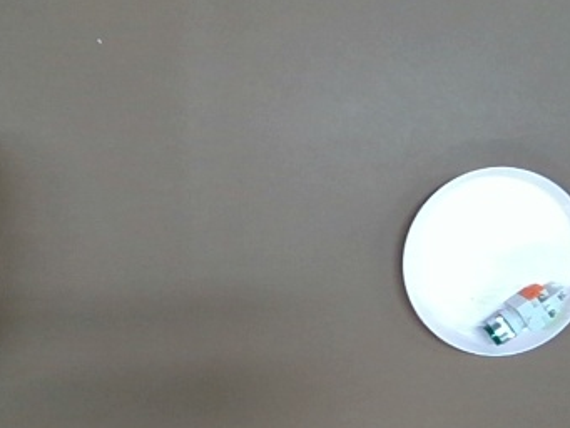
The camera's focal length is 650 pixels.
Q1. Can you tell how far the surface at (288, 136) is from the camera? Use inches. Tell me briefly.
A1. 25.3 inches.

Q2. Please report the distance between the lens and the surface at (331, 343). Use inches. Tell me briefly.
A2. Looks like 25.5 inches.

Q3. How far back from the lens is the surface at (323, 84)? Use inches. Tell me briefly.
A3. Depth: 25.2 inches.

